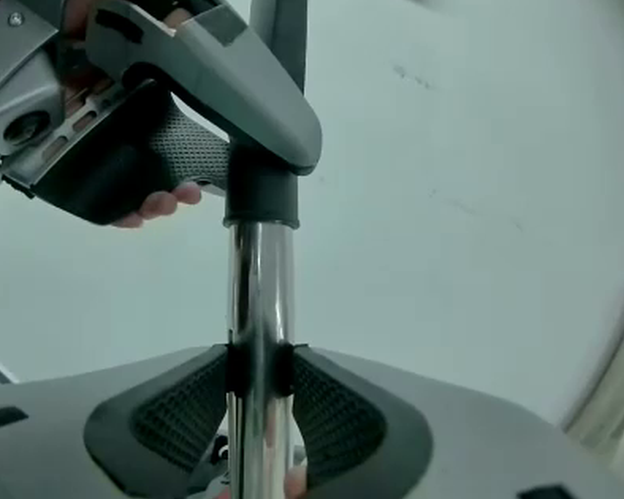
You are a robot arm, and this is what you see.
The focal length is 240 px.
Query: What's the depth of the surface at 463,95 in this frame?
Result: 29.5 cm.
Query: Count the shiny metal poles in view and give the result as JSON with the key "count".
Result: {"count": 1}
Query: What's the depth to the surface at 456,257?
Result: 35.5 cm.
Query: I need to know which is nearer the camera, the surface at 303,376 or the surface at 301,312.
Result: The surface at 303,376.
Query: Check whether the surface at 371,119 lies at a greater depth than the chrome wand located at 260,336.
Result: Yes.
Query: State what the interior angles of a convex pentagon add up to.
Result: The interior angles of a convex pentagon add up to 540 degrees.
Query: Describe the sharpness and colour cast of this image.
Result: The image is somewhat soft, with a cool, greenish tint.
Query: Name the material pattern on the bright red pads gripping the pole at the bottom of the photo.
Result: The pads are black, not red, with a textured grid.
